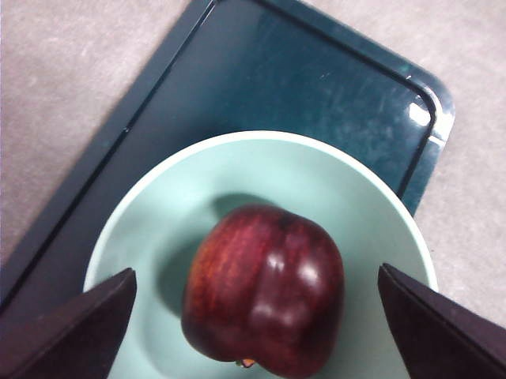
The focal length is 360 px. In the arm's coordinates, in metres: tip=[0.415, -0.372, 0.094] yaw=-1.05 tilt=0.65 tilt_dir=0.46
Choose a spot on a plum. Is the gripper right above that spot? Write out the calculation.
Plum: at (265, 292)
Where the gripper would land: (260, 277)
Error right in the image ≈ 0.001 m
Error up in the image ≈ -0.005 m
Image right, in the arm's axes = (cos(yaw), sin(yaw)) = (cos(-1.05), sin(-1.05)) = (0.498, -0.867)
Image up, in the arm's axes = (-sin(yaw), cos(yaw)) = (0.867, 0.498)
Move = error right · image right + error up · image up = 0.001 · (0.498, -0.867) + (-0.005) · (0.867, 0.498) = (-0.004, -0.003) m
New position = tip + move = (0.415, -0.372) + (-0.004, -0.003) = (0.411, -0.375) m
Length of the move = √((-0.004)² + (-0.003)²) = 0.005 m
Lined up (within 0.02 m)? 0.005 < 0.02, so yes
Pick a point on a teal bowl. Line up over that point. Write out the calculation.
Teal bowl: at (237, 170)
Where the gripper would land: (260, 277)
Error right in the image ≈ -0.009 m
Error up in the image ≈ 0.048 m
Image right, in the arm's axes = (cos(yaw), sin(yaw)) = (cos(-1.05), sin(-1.05)) = (0.498, -0.867)
Image up, in the arm's axes = (-sin(yaw), cos(yaw)) = (0.867, 0.498)
Move = error right · image right + error up · image up = -0.009 · (0.498, -0.867) + 0.048 · (0.867, 0.498) = (0.037, 0.032) m
New position = tip + move = (0.415, -0.372) + (0.037, 0.032) = (0.452, -0.340) m
Length of the move = √(0.037² + 0.032²) = 0.049 m
Lined up before moving (within 0.02 m)? 0.049 ≥ 0.02, so no
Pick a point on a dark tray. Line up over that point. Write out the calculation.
Dark tray: at (277, 72)
Where the gripper would land: (260, 277)
Error right in the image ≈ 0.012 m
Error up in the image ≈ 0.118 m
Image right, in the arm's axes = (cos(yaw), sin(yaw)) = (cos(-1.05), sin(-1.05)) = (0.498, -0.867)
Image up, in the arm's axes = (-sin(yaw), cos(yaw)) = (0.867, 0.498)
Move = error right · image right + error up · image up = 0.012 · (0.498, -0.867) + 0.118 · (0.867, 0.498) = (0.108, 0.048) m
New position = tip + move = (0.415, -0.372) + (0.108, 0.048) = (0.523, -0.324) m
Length of the move = √(0.108² + 0.048²) = 0.118 m
Lined up before moving (within 0.02 m)? 0.118 ≥ 0.02, so no
